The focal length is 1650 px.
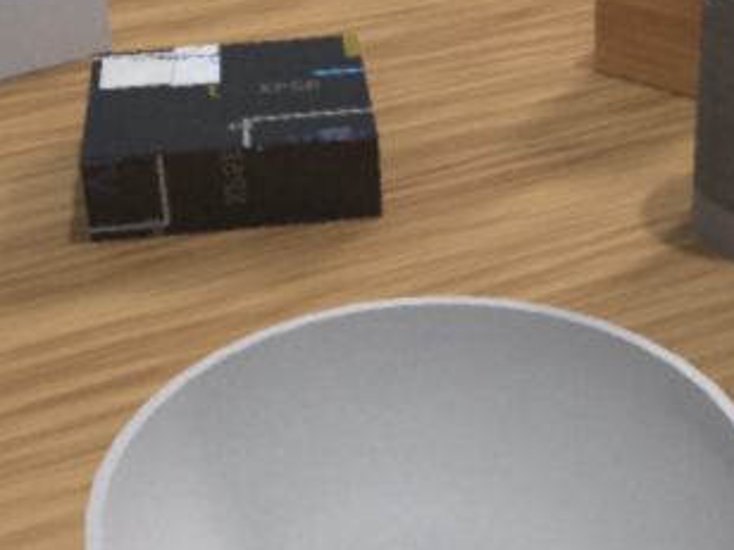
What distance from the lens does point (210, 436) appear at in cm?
36.7

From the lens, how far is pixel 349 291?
0.470m

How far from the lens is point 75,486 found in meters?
0.404

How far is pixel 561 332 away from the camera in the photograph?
374 millimetres

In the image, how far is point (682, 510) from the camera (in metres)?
0.350
